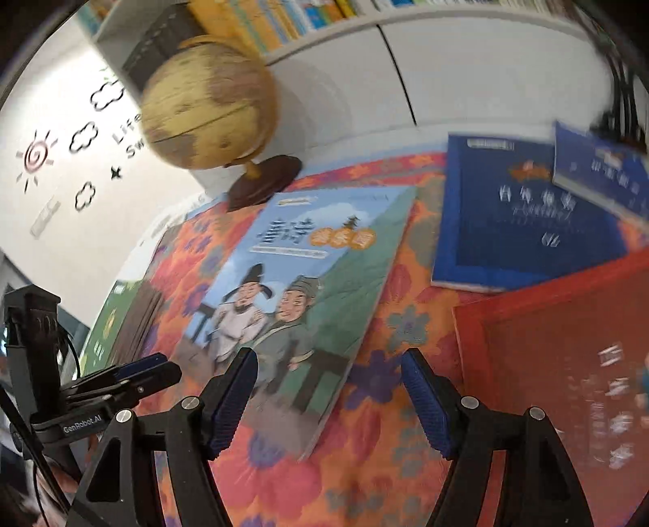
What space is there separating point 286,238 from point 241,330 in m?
0.096

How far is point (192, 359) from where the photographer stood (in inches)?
7.76

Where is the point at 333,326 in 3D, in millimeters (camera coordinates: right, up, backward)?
(4, -25, -159)

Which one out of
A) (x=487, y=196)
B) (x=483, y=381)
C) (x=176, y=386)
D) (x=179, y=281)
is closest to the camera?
(x=483, y=381)

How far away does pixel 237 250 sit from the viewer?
10.17 inches

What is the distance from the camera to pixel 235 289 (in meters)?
0.222

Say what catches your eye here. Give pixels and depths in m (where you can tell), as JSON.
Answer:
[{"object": "red book", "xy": [568, 356]}, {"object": "dark blue book", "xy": [523, 219], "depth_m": 0.133}, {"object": "smaller blue book", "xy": [600, 174]}]

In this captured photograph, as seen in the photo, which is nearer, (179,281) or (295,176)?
(179,281)

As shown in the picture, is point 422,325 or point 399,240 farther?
point 399,240

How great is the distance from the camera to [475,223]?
0.150 m

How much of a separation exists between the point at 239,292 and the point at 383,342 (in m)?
0.139

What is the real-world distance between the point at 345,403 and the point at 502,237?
0.144 meters

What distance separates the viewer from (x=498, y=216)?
0.474 ft

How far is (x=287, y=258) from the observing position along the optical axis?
215 millimetres

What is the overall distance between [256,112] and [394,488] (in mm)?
354

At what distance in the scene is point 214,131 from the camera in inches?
8.55

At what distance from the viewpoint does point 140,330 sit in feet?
0.832

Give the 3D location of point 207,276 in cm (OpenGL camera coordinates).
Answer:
(-13.7, 1.3, -26.2)
